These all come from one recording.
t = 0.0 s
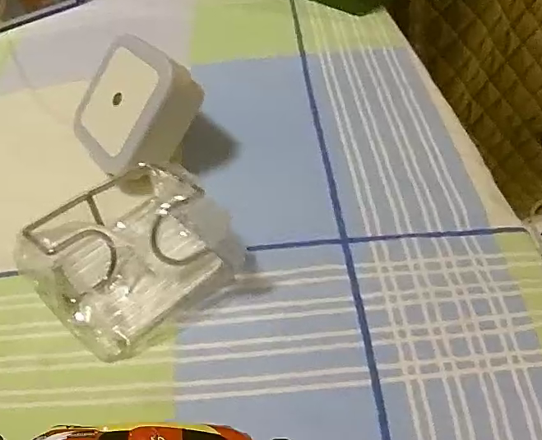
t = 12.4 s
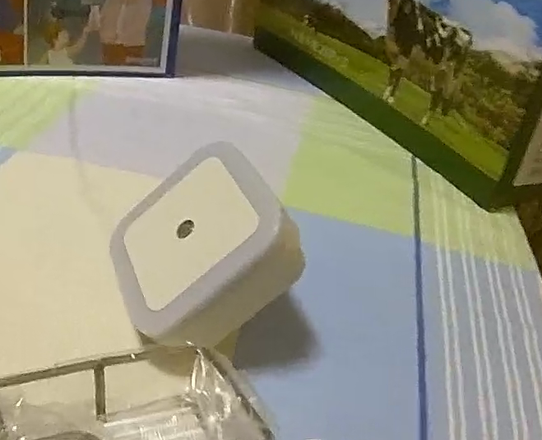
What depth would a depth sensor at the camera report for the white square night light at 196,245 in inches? 8.2 inches
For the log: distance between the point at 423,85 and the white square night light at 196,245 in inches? 9.4 inches
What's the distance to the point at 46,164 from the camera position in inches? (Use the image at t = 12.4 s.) 12.1 inches
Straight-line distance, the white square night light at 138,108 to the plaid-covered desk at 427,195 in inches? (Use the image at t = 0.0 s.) 5.8 inches
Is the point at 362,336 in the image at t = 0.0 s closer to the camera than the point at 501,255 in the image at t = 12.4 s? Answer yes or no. yes
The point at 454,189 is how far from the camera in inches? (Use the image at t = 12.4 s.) 14.9 inches
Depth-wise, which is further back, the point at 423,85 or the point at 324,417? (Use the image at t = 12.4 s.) the point at 423,85
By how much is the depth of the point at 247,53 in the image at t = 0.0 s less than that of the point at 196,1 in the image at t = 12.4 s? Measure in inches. 37.1 inches
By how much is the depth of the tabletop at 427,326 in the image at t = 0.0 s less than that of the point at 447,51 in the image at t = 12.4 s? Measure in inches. 4.9 inches
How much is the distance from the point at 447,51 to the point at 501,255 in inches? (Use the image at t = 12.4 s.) 5.1 inches
